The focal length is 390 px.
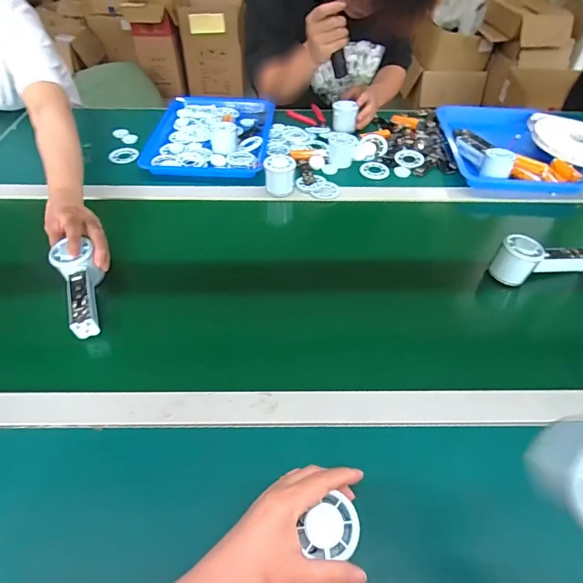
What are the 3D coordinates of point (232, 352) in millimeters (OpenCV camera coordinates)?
(-88, 91, 583)

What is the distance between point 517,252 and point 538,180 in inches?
11.14

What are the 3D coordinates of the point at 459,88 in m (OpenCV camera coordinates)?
(1.047, -1.264, 2.415)

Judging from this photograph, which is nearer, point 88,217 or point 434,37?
point 88,217

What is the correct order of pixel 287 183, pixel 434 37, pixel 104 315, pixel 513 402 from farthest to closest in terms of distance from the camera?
pixel 434 37 → pixel 287 183 → pixel 104 315 → pixel 513 402

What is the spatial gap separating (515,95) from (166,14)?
2085 millimetres

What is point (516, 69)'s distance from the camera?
7.041 ft

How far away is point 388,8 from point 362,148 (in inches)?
11.24

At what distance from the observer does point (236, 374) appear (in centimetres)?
57.7

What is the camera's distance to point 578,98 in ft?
3.75

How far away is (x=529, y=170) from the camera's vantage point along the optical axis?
74.5 cm

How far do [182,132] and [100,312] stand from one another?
0.52 meters

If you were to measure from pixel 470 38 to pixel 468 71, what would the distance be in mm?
169

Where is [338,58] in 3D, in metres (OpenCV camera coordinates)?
(0.102, -0.505, 0.841)

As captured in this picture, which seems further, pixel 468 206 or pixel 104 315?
pixel 468 206

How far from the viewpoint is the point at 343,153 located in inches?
32.32

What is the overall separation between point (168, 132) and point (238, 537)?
0.85 m

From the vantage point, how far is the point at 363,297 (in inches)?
24.49

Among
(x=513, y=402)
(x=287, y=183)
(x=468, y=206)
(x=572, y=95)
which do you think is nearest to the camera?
(x=513, y=402)

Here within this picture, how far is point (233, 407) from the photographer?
45.0 centimetres

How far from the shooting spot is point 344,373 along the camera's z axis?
601 millimetres

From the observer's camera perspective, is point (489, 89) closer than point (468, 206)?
No

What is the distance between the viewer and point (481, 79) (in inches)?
92.48
